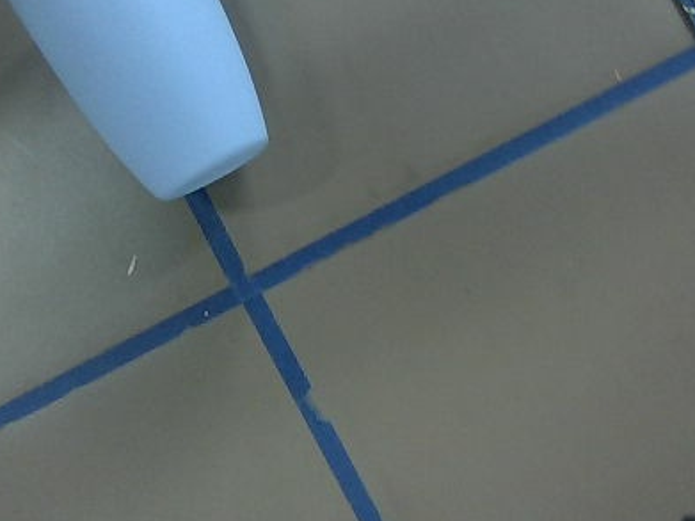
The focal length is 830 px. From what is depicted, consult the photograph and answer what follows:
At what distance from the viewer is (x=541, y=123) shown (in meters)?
0.37

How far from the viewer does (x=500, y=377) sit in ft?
1.22

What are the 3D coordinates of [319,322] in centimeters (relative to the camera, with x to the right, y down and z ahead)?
(-1.3, 2.8, 37.5)

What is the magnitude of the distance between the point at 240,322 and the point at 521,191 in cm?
14.1

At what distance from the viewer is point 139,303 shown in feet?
1.24

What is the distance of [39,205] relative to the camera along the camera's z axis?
1.248 ft

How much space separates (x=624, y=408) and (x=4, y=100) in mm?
316

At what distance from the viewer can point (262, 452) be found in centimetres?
37.5

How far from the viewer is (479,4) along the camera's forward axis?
37.6cm

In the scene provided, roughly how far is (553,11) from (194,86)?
17.1cm

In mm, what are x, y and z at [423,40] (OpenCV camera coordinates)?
(35, -101, 376)

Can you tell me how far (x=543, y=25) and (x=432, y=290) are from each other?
131mm

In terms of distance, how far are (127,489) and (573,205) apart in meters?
0.24

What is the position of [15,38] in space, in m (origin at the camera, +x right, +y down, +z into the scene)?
(-0.154, -0.103, 0.382)

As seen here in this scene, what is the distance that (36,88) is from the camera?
382 mm

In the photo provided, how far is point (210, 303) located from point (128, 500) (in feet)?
0.32

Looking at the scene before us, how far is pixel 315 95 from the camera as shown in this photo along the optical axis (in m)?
0.38

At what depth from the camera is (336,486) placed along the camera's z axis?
374 millimetres
